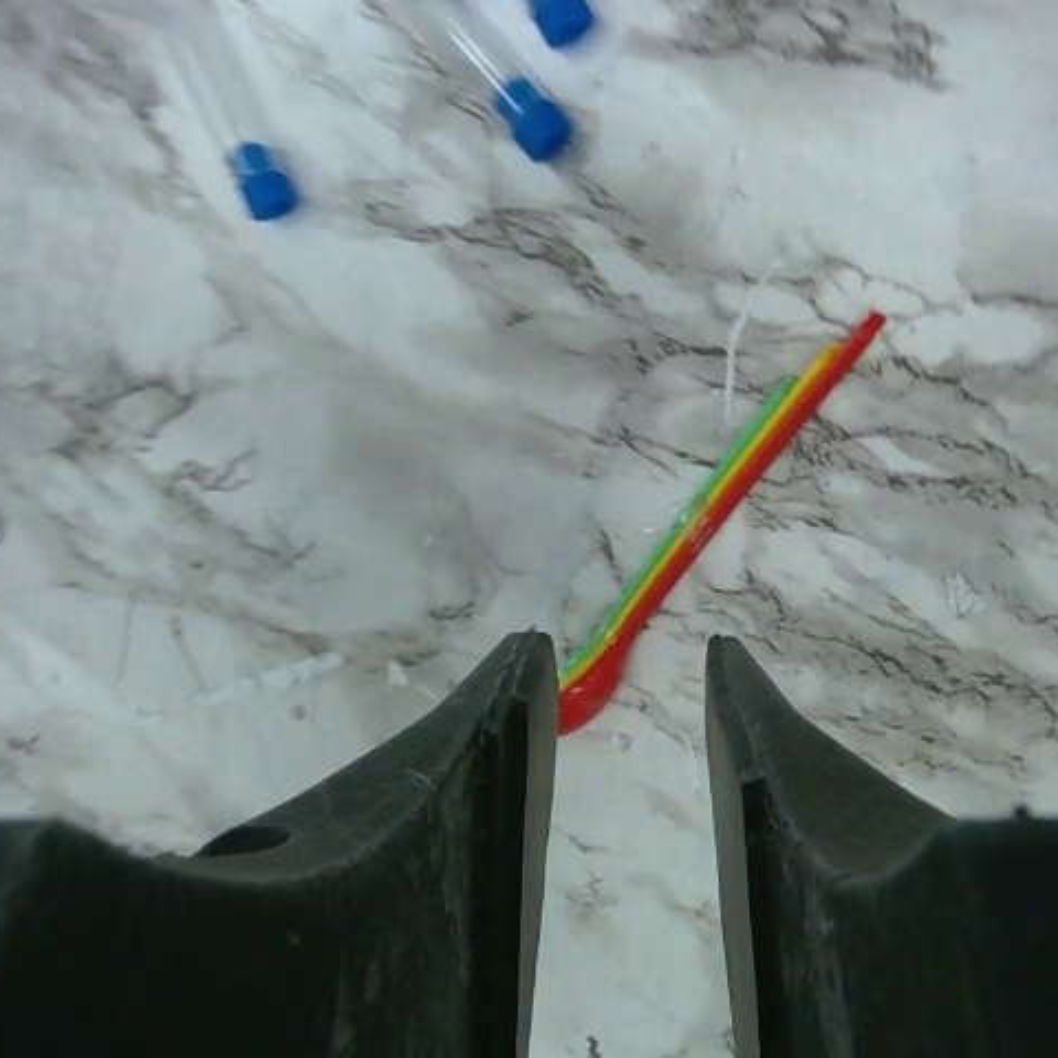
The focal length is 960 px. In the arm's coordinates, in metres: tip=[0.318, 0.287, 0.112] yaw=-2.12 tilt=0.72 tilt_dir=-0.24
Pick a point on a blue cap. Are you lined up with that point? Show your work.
Blue cap: pixel (530, 111)
Spot straight below the gripper: (744, 534)
Offset right in the image ≈ -0.048 m
Offset up in the image ≈ 0.101 m
Image right, in the arm's axes = (cos(yaw), sin(yaw)) = (cos(-2.12), sin(-2.12)) = (-0.522, -0.853)
Image up, in the arm's axes = (-sin(yaw), cos(yaw)) = (0.853, -0.522)
Move = offset right × image right + offset up × image up = -0.048 × (-0.522, -0.853) + 0.101 × (0.853, -0.522) = (0.111, -0.012) m
New position = tip + move = (0.318, 0.287) + (0.111, -0.012) = (0.429, 0.275) m
Distance to move = √(0.111² + (-0.012)²) = 0.112 m
Lined up (within 0.02 m)? 0.112 ≥ 0.02, so no
